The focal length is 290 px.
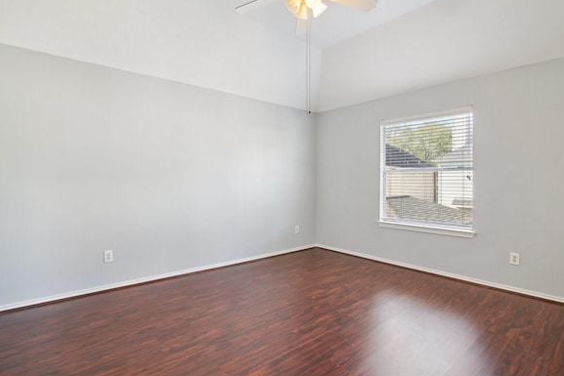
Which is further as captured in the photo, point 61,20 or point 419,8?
point 419,8

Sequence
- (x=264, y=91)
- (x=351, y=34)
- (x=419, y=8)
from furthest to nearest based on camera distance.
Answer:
(x=264, y=91)
(x=351, y=34)
(x=419, y=8)

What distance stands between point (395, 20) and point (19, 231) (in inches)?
172

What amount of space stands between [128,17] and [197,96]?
1.14 meters

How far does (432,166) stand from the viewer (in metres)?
3.87

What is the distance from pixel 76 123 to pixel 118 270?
5.27 ft

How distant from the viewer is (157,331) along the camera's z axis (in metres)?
2.28

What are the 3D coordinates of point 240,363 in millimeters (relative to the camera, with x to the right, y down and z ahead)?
(-271, 1148, 1897)

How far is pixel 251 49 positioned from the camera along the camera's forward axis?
3.57 m

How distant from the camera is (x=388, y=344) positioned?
7.05 feet

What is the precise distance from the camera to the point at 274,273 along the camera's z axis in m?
3.73

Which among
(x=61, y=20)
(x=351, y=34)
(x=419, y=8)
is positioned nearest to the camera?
(x=61, y=20)

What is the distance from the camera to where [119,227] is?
3.13 metres

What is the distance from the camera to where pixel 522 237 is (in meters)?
3.13

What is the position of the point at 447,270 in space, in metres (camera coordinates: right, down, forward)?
(2.04, 1.01, 3.66)

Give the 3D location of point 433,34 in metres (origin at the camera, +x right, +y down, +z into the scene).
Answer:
(1.63, -1.66, 3.15)

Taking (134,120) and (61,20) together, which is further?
(134,120)

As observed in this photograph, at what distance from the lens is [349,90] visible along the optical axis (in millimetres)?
4387

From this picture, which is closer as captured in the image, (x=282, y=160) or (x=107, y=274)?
(x=107, y=274)

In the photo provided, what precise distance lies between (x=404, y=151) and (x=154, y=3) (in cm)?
350

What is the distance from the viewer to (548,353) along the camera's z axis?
2.06 metres

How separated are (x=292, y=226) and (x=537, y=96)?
3423 mm

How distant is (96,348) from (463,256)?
380cm
